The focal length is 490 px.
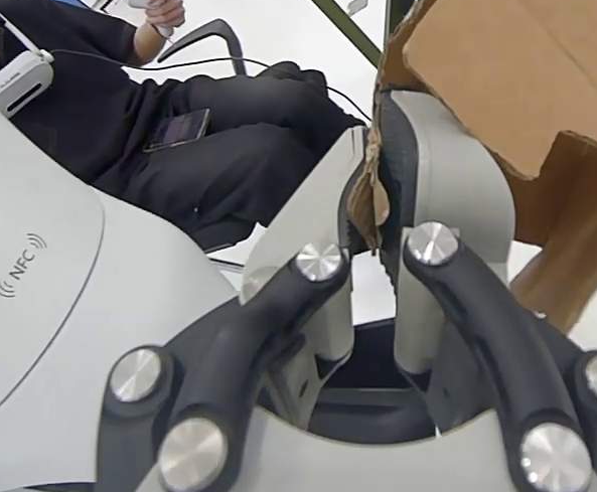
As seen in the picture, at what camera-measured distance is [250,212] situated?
85.5cm

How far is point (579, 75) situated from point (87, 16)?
3.807ft

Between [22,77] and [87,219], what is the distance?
68.9 centimetres

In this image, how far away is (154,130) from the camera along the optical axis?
102.0cm

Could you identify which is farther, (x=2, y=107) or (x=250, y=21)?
(x=250, y=21)

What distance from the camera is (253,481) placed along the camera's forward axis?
2.63 inches

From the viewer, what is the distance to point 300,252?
0.09 meters

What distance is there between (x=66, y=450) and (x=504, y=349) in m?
0.33

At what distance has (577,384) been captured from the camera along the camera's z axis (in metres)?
0.07

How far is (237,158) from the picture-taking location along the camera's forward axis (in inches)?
32.55

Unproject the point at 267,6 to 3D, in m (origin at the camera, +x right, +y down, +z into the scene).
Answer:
(-0.244, -1.443, 2.783)

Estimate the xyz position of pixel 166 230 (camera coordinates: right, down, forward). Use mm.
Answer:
(-106, -14, 413)

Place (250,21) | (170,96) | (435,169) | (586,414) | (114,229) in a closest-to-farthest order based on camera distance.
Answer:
(586,414)
(435,169)
(114,229)
(170,96)
(250,21)

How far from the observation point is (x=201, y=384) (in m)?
0.07

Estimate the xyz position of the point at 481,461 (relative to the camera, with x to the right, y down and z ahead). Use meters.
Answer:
(0.022, 0.027, 0.063)

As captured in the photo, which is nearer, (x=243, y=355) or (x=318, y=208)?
(x=243, y=355)

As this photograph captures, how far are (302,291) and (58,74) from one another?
1.04m

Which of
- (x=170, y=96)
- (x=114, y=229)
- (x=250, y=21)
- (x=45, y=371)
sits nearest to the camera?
(x=45, y=371)

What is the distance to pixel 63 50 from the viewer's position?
0.96m

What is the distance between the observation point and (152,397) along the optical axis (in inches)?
3.05

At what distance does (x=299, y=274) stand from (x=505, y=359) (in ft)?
0.12

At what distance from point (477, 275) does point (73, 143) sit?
3.379 feet
